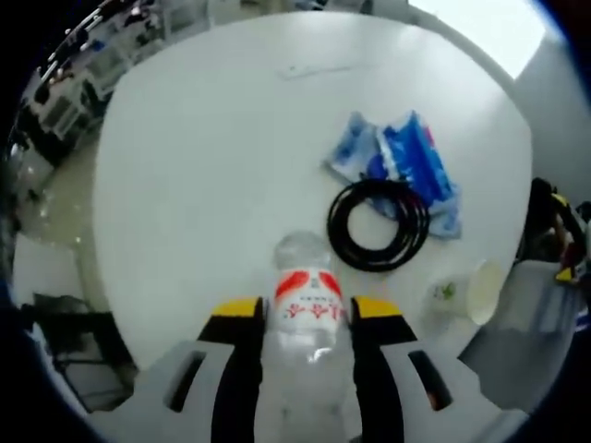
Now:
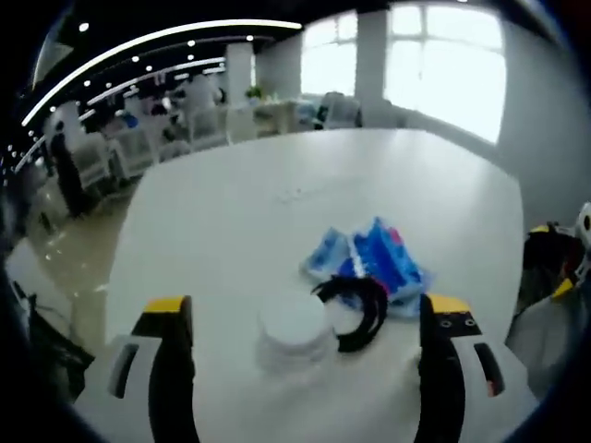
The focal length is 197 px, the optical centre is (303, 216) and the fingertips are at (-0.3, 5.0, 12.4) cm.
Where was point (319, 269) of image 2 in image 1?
[345, 163]
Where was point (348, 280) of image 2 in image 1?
[381, 182]
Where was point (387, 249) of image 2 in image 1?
[424, 152]
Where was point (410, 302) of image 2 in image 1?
[439, 218]
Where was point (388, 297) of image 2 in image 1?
[428, 210]
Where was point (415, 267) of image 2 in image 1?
[447, 179]
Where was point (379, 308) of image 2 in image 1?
[420, 222]
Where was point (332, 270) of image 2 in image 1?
[361, 167]
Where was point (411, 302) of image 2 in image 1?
[440, 219]
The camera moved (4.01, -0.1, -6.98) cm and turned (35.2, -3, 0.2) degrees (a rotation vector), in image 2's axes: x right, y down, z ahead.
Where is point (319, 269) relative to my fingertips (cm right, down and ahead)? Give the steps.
Match in image 1: (345, 163)
Lens distortion: small
Corrected for the turn = (345, 163) rotated by (-35.2, 3, -0.2) degrees = (358, 288)
Parallax in x = 358 - 319 = 39 px
Pixels from centre = 358 - 303 = 55 px
Depth = (focal length · move right - pixels from centre · move ahead) / parallax = (197 · 4.01 - 55 · (-6.98)) / 39 = (789.97 - (-383.9)) / 39 = 1173.87 / 39 = 30.1 cm
Right of the camera ≈ 2.6 cm
Down from the camera ≈ 8.3 cm
From the fingertips = (right, down, depth) - fingertips = (2.6, 8.3, 30.1) - (-0.3, 5.0, 12.4) = (2.9, 3.3, 17.7) cm
Is that point where the fingertips would close? no
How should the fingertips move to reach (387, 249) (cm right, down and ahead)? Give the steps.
Match in image 1: (424, 152)
Lens distortion: too large to triangulate
Depth by eye ≈ 27.4 cm
Right of the camera ≈ 12.6 cm
Down from the camera ≈ 5.0 cm
From the fingertips = (right, down, depth) - fingertips = (12.6, 5.0, 27.4) - (-0.3, 5.0, 12.4) = (12.9, 0.0, 15.0) cm
Is that point where the fingertips would close? no
